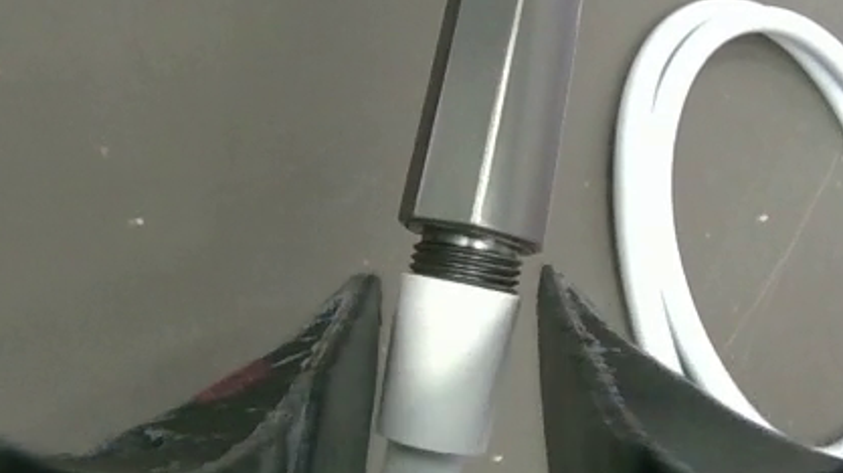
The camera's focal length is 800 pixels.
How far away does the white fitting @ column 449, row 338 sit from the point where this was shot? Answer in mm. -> 135 millimetres
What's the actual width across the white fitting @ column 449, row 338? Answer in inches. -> 0.8 inches
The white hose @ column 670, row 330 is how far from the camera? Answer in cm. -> 32.4 centimetres
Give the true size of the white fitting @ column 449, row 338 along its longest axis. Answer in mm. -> 28 millimetres
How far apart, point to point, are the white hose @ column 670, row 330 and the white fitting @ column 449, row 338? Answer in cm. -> 20.9 centimetres
